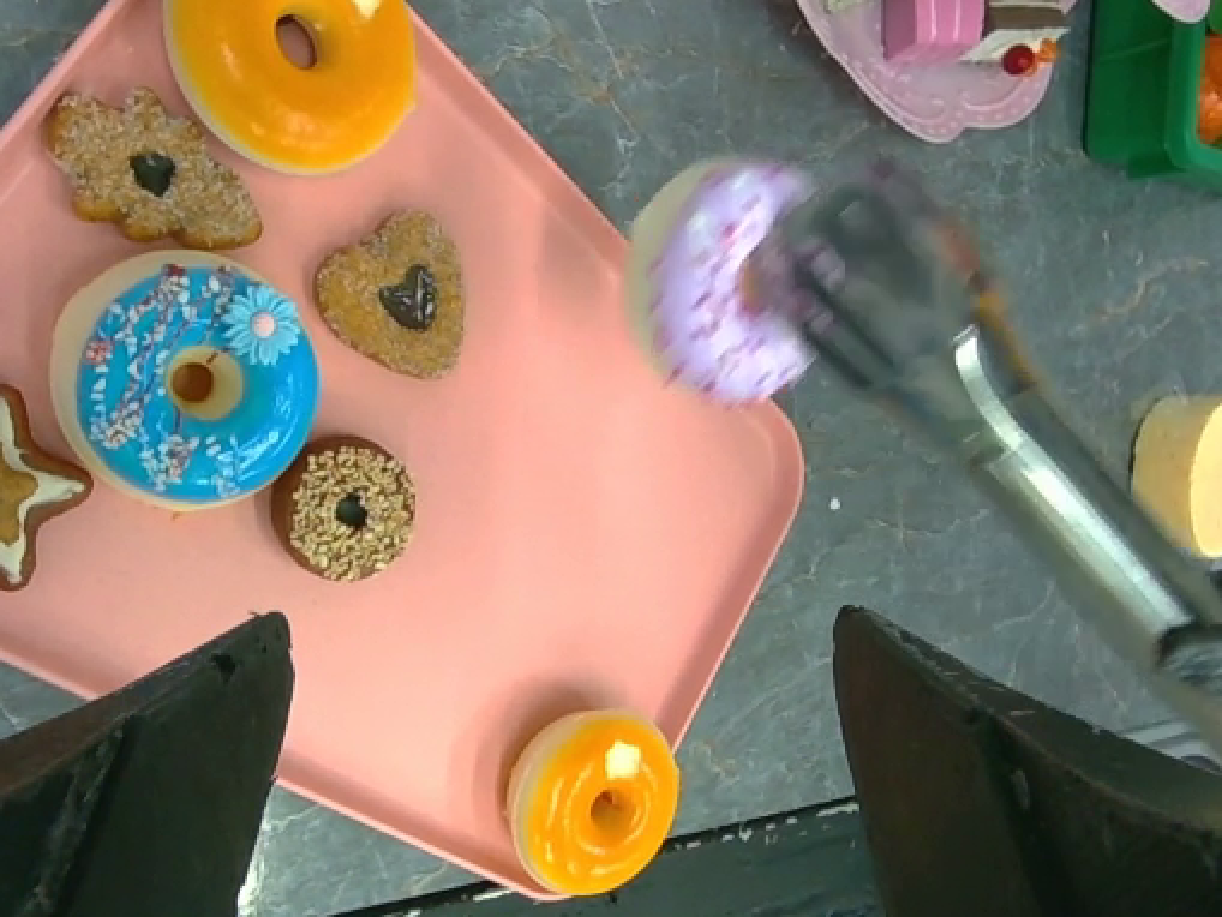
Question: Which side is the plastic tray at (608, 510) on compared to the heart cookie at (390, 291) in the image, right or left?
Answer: right

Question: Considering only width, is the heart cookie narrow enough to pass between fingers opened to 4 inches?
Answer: yes

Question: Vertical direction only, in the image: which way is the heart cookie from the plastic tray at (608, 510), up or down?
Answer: up

